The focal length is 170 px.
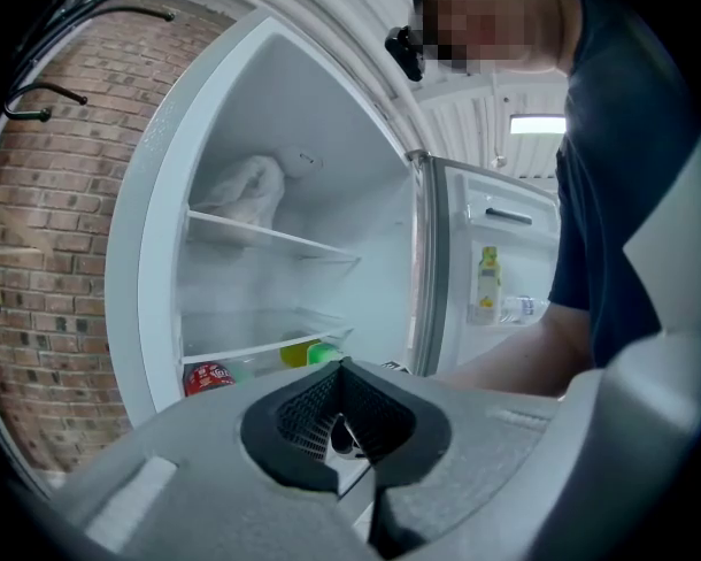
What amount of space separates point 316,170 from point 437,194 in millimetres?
306

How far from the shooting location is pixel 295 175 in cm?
40.3

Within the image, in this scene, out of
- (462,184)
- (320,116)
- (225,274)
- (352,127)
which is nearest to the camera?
(320,116)

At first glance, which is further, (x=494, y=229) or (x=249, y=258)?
(x=249, y=258)

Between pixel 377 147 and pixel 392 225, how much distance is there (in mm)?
191

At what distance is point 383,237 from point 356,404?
0.414 meters

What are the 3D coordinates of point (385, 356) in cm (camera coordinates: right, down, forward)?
(9.2, 20.1, 43.0)

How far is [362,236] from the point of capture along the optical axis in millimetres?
485

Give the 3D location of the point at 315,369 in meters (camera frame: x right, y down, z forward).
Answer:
(-0.020, 0.053, 0.095)

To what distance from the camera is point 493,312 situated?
0.939 feet

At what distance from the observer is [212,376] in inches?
9.49

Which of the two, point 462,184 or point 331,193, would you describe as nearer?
point 462,184

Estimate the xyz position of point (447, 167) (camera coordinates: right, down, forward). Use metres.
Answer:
(0.247, -0.284, 0.359)

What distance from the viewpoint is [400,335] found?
41.1 cm

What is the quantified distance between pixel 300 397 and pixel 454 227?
420 millimetres

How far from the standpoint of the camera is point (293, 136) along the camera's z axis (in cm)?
27.5

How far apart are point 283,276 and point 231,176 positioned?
0.375 meters

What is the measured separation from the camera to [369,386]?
0.260 feet

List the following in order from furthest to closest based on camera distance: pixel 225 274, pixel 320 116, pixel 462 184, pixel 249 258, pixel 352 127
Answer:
pixel 249 258
pixel 225 274
pixel 462 184
pixel 352 127
pixel 320 116

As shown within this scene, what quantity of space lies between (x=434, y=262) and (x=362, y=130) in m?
0.314

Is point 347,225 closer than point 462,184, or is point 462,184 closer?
point 462,184

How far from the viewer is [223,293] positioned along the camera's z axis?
0.441 meters

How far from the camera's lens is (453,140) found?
5.334 feet
